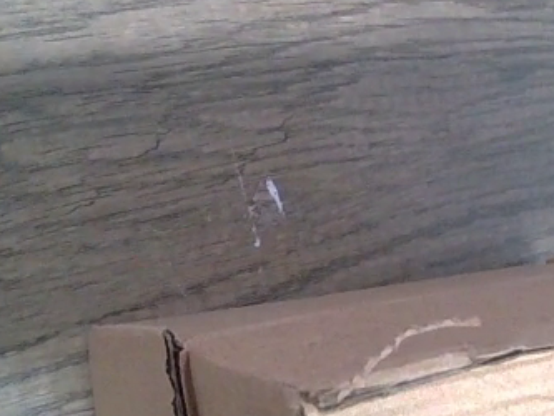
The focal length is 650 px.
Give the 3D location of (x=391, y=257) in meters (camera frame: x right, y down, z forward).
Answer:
(0.041, 0.018, 0.237)

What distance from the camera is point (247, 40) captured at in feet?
0.750

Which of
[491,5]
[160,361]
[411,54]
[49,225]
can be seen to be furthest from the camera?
[491,5]

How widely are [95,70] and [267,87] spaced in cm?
5.8

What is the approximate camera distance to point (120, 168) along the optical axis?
20.1 cm

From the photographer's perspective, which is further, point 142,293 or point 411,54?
point 411,54

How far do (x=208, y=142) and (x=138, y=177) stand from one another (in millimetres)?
27

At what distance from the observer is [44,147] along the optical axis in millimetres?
193

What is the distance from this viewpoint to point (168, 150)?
0.209 meters

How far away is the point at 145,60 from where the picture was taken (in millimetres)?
212

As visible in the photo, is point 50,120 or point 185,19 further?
point 185,19

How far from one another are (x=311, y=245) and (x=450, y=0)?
120mm

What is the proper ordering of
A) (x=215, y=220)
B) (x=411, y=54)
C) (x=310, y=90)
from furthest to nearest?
(x=411, y=54)
(x=310, y=90)
(x=215, y=220)

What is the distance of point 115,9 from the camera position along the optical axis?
211mm

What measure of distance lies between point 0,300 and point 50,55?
0.074m

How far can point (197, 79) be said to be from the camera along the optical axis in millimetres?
218

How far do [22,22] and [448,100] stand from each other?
156 mm

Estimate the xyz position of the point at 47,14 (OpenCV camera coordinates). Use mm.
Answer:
(-69, -58, 201)

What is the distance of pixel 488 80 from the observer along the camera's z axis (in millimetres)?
273

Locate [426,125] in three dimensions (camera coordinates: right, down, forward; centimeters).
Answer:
(5.7, -3.1, 25.5)

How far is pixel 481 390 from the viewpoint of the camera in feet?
0.386

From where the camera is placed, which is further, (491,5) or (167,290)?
(491,5)
